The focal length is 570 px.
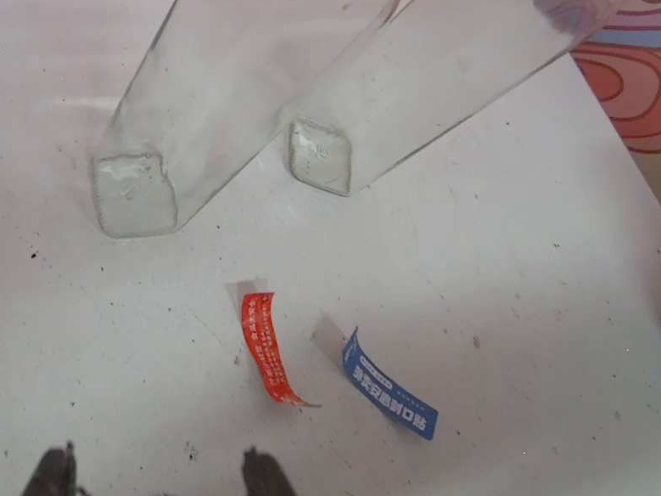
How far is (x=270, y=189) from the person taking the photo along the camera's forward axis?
389 mm

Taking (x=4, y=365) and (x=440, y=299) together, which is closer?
(x=4, y=365)

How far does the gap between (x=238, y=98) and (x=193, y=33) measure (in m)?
0.030

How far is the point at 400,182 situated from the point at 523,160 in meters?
0.153

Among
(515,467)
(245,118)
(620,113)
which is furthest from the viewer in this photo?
(620,113)

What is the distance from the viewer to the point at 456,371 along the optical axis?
429mm

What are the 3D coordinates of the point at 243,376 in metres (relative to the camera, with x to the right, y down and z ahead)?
(-0.051, 0.066, 0.331)

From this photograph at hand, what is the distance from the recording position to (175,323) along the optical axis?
1.031 feet

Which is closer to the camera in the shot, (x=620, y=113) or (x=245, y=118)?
(x=245, y=118)

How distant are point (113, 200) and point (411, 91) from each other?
180 mm

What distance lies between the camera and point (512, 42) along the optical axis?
0.300 metres

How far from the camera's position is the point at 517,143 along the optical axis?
0.573 m

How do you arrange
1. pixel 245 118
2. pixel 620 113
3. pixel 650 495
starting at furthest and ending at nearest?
pixel 620 113 > pixel 650 495 > pixel 245 118

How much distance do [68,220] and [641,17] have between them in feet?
2.230

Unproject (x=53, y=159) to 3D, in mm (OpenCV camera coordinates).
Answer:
(-157, -46, 297)

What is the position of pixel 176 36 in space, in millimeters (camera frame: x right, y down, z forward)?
(-60, -79, 215)

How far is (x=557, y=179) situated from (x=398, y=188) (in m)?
0.189

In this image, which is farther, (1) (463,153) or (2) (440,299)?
(1) (463,153)

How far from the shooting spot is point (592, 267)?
0.564 metres

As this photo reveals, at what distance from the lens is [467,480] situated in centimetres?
40.2

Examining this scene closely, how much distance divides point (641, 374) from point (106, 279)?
42.6 centimetres

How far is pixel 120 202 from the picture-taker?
31.5 cm

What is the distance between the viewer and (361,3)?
7.24 inches
